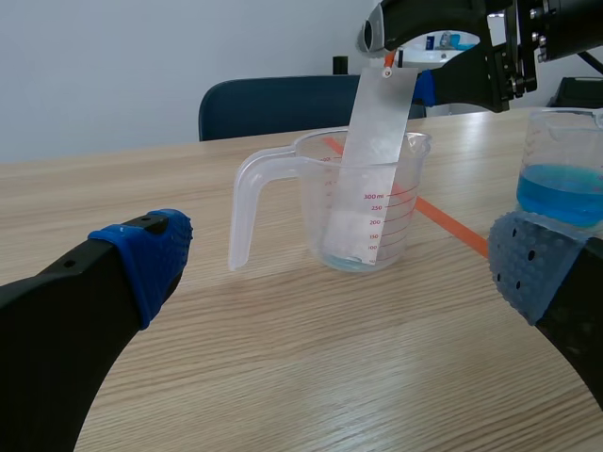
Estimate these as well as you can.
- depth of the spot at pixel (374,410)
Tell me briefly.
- 17.4 centimetres or so.
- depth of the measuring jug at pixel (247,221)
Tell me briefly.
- 25.2 centimetres or so.
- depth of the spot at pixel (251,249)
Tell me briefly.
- 30.6 centimetres or so.
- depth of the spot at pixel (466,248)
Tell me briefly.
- 29.9 centimetres or so.
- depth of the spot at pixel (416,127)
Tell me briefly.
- 65.9 centimetres or so.
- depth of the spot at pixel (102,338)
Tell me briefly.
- 7.9 centimetres or so.
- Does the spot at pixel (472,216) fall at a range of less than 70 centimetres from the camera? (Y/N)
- Y
